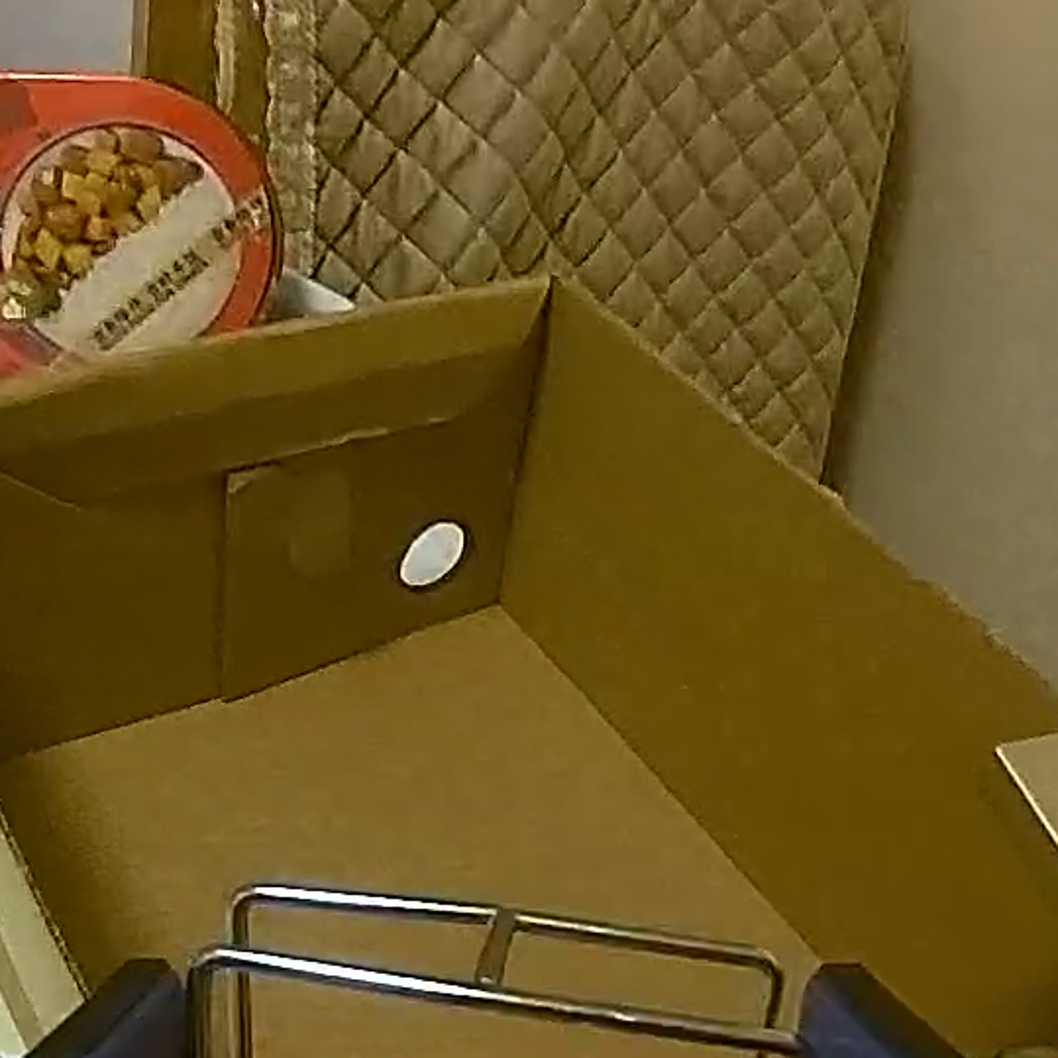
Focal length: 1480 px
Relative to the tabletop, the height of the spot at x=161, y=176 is 10 centimeters.
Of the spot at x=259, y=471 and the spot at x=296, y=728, the spot at x=296, y=728 is lower.
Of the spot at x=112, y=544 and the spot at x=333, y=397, the spot at x=112, y=544 is lower.
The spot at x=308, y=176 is 6 centimeters above the tabletop.
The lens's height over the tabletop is 33 centimeters.
